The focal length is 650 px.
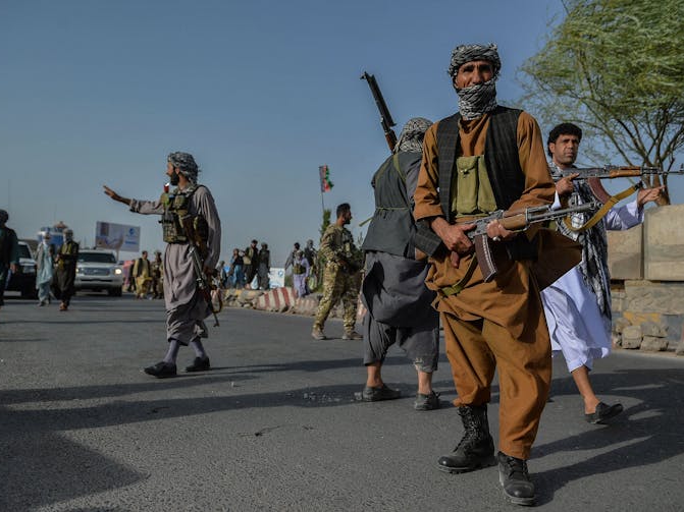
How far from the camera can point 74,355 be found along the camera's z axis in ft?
23.5

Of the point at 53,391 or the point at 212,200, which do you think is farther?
the point at 212,200

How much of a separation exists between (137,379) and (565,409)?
11.6ft

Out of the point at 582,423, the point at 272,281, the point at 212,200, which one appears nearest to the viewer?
the point at 582,423

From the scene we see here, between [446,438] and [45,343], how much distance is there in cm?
633

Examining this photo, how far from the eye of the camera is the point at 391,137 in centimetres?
602

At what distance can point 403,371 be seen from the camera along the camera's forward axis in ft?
21.3

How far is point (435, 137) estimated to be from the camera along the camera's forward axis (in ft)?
10.5

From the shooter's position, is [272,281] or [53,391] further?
[272,281]

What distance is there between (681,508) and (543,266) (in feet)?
3.74

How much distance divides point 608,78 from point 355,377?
1549 centimetres

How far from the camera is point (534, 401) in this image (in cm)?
278

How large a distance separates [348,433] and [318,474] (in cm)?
85

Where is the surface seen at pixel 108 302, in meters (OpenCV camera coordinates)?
(-7.17, 1.44, 20.08)

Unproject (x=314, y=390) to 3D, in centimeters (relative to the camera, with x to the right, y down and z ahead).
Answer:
(-22, 109, 531)

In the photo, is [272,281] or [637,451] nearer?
[637,451]

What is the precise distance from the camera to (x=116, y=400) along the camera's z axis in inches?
186

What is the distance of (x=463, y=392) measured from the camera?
3.17 metres

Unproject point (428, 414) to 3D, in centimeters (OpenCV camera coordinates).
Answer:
(59, 108, 443)

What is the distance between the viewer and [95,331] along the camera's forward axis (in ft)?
33.1

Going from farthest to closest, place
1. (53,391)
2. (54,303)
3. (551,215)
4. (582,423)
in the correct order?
(54,303) > (53,391) > (582,423) > (551,215)

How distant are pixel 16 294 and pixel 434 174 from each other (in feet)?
86.9

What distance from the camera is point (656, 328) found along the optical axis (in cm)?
872
